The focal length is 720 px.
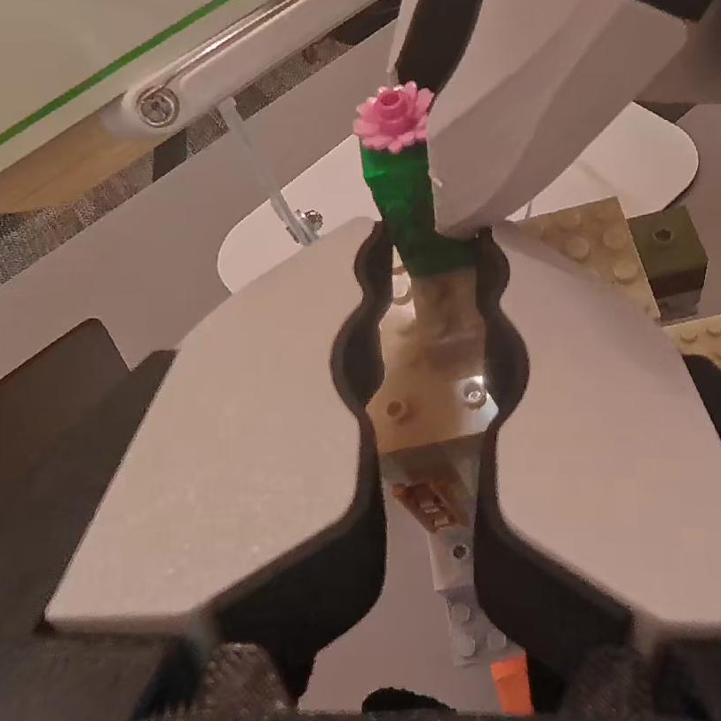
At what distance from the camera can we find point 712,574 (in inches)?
2.61

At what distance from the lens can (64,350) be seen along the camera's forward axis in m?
0.406

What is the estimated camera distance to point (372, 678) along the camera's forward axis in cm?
28.9

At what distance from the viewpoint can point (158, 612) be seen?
0.223 feet

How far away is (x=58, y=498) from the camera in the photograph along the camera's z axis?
0.079 metres

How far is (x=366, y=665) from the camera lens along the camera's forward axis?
0.957 feet

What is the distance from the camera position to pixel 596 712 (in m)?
0.058

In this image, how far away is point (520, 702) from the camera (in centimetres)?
25.3

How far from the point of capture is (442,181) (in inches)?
4.47
